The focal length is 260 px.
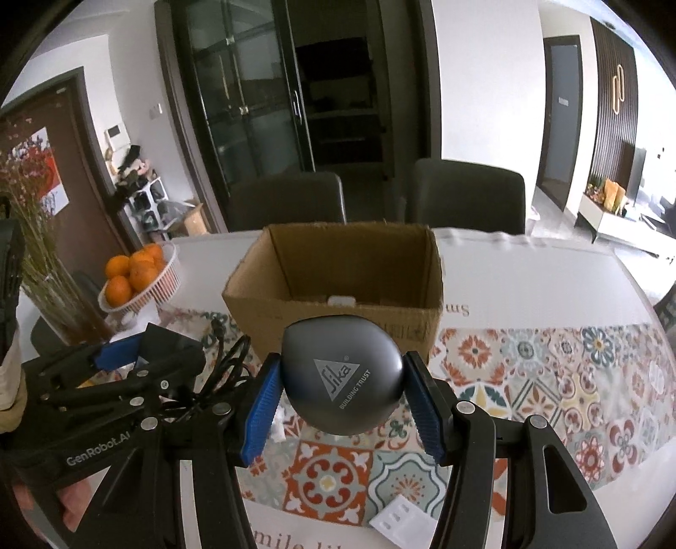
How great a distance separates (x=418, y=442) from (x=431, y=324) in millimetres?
157

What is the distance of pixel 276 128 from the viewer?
1290mm

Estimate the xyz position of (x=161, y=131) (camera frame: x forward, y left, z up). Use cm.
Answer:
(120.7, 123.0, 108.6)

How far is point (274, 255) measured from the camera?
0.393m

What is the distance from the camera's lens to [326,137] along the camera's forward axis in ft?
9.160

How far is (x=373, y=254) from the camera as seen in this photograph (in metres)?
0.367

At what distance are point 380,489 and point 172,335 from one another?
0.873 feet

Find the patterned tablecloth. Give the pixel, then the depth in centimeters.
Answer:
(549,380), 28.0 centimeters

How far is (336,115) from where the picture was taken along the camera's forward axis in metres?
2.527

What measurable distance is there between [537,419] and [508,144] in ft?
4.912

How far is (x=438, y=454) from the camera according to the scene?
6.5 cm

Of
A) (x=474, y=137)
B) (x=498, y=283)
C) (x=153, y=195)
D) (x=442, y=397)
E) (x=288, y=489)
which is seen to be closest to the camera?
(x=442, y=397)

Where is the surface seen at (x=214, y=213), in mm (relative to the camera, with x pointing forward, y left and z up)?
(1685, 932, 570)

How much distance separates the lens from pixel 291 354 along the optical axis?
107 millimetres

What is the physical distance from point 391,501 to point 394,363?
22.4 cm

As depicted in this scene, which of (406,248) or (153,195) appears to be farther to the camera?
(153,195)

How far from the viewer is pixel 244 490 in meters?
0.236

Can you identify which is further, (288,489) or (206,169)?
(206,169)
